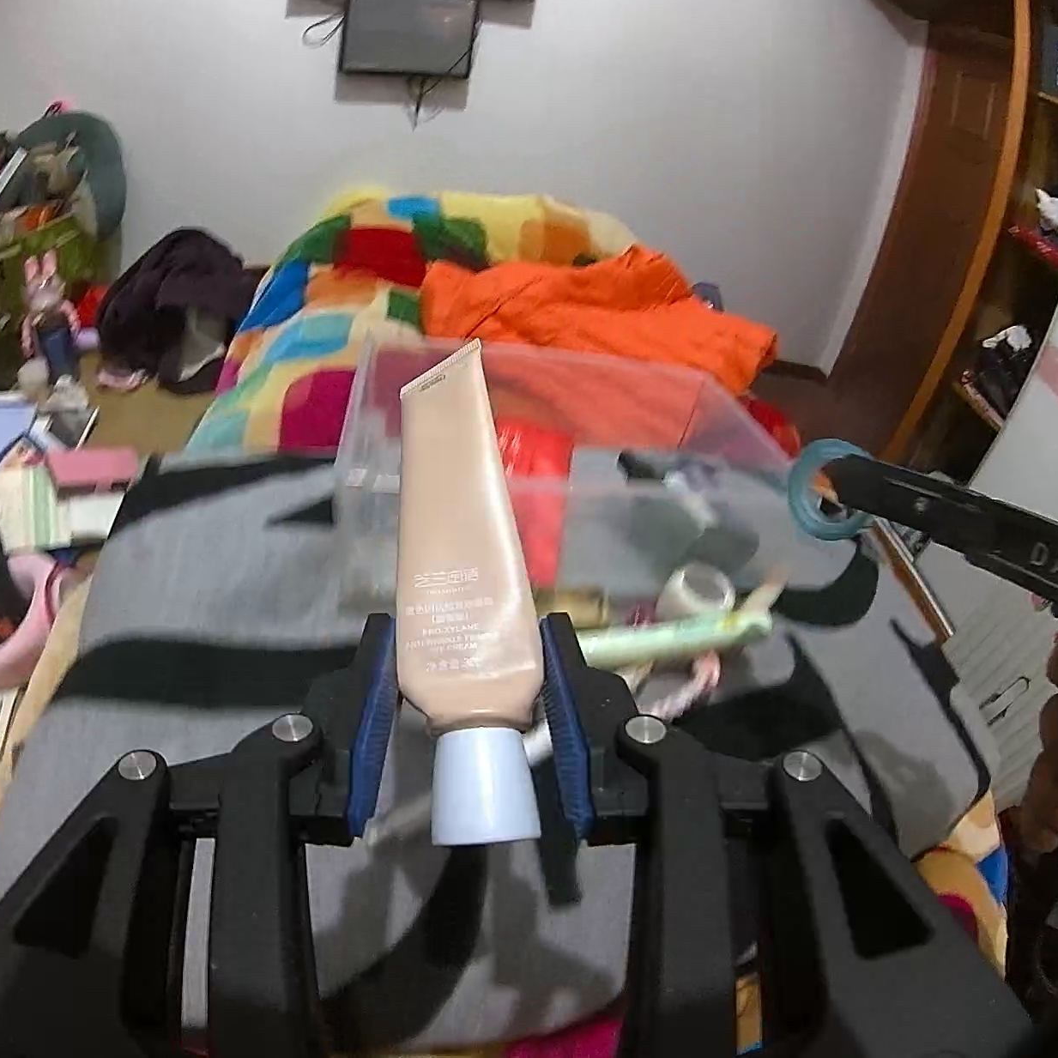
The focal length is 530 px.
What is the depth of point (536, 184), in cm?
156.5
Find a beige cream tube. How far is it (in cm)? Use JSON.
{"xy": [468, 649], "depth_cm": 10.5}
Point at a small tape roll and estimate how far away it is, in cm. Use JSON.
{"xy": [697, 591], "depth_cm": 25.6}
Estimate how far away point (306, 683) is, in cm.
21.1
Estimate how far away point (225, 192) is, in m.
1.406
